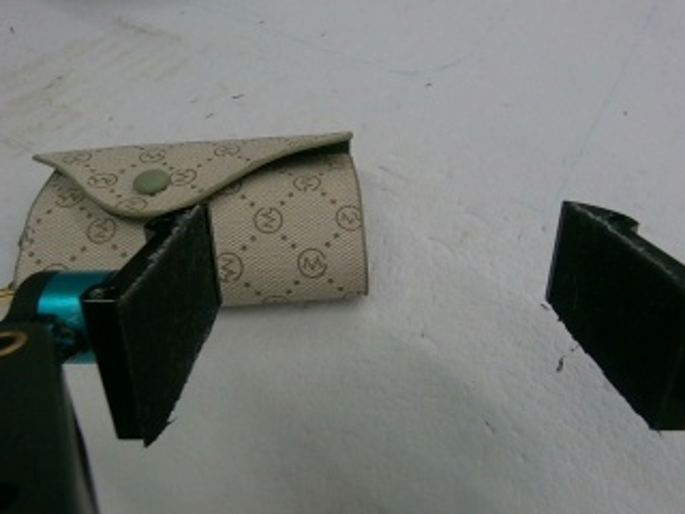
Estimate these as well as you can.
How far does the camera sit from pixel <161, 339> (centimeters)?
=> 8.1 cm
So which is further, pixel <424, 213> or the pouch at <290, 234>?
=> pixel <424, 213>
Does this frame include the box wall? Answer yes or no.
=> no
